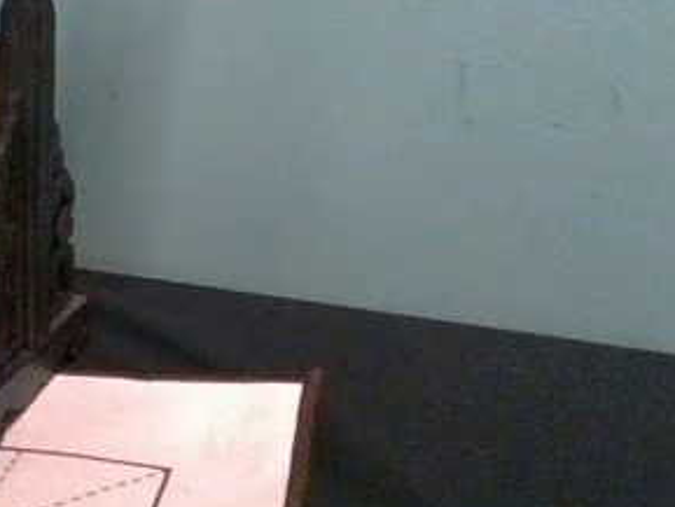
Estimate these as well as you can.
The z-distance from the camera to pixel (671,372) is 412 millimeters.
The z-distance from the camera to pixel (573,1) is 394 millimeters.
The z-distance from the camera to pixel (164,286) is 424 millimeters.
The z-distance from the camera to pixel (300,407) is 316 millimeters.
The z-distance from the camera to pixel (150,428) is 302 millimeters.
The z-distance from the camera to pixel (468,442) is 330 millimeters.
